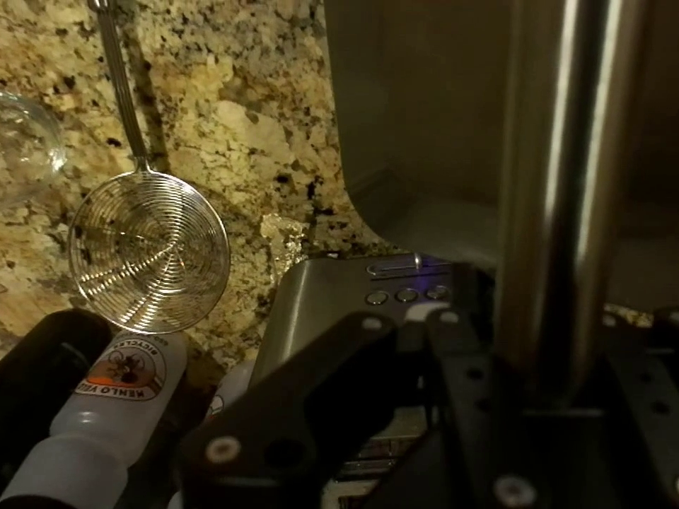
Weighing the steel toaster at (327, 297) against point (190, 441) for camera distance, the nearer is point (190, 441).
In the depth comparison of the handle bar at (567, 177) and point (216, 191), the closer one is the handle bar at (567, 177).
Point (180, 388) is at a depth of 54.2 centimetres.
